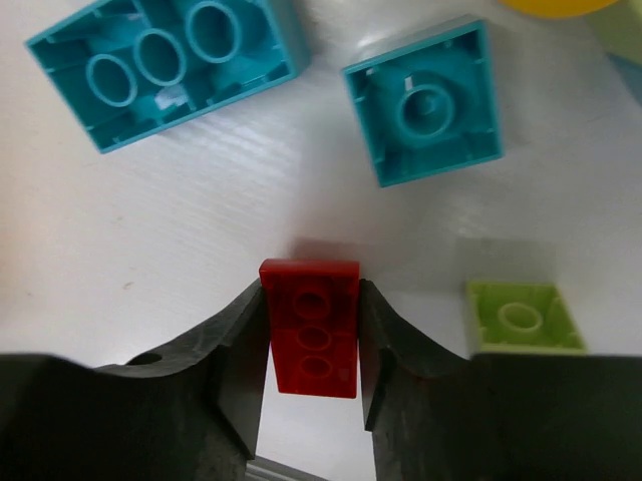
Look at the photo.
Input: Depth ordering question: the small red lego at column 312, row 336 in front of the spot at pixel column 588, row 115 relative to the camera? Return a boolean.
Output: False
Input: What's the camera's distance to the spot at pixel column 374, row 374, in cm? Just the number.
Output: 8.5
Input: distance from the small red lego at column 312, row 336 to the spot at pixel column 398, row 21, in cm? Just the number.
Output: 10.2
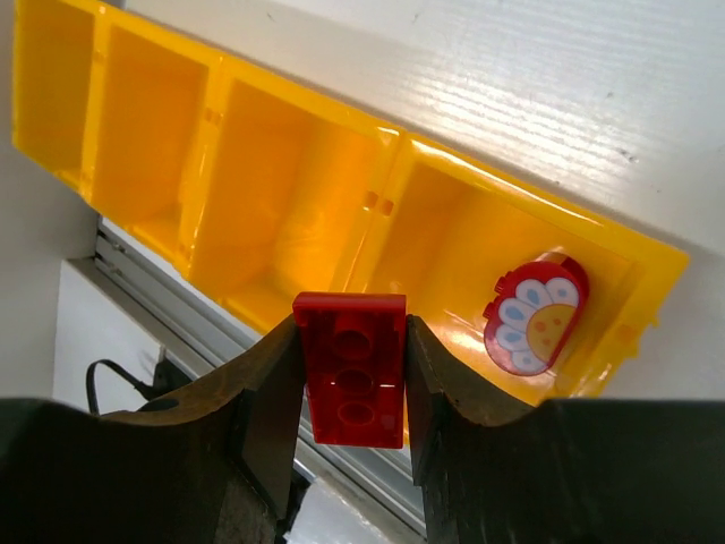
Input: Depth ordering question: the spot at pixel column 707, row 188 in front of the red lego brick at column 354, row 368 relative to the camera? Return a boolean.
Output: False
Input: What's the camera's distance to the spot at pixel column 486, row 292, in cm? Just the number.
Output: 26.5
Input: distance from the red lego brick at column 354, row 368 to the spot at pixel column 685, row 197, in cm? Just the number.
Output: 18.5
